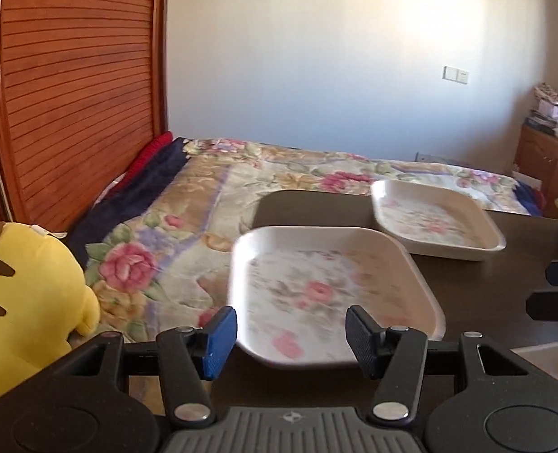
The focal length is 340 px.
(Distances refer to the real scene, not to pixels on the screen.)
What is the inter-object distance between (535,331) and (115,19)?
105.8 cm

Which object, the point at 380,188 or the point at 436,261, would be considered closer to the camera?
the point at 436,261

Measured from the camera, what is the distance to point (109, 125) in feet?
2.665

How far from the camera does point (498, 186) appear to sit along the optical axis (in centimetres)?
120.1

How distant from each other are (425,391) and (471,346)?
0.129m

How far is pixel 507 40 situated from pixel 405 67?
0.785 m

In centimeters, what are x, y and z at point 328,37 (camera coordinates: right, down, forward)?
(28.1, -112.4, 174.4)

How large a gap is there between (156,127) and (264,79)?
1023 millimetres

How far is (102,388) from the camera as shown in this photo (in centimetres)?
6.2

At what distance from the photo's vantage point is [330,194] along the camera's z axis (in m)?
0.418

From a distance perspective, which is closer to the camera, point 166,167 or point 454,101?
point 166,167

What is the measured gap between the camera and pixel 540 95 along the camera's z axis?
1582 millimetres

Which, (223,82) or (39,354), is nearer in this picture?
(39,354)

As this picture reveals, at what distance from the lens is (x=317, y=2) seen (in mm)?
1643

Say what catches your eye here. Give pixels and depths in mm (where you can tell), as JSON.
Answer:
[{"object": "bed", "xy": [218, 193], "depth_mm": 945}, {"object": "yellow plush toy", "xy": [6, 307]}, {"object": "slatted wooden wardrobe", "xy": [64, 72], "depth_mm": 572}]

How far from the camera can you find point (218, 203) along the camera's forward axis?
2.961ft

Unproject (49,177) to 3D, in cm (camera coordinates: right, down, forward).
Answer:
(-49.6, -10.7, 59.4)

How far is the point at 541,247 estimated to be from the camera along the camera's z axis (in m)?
0.336
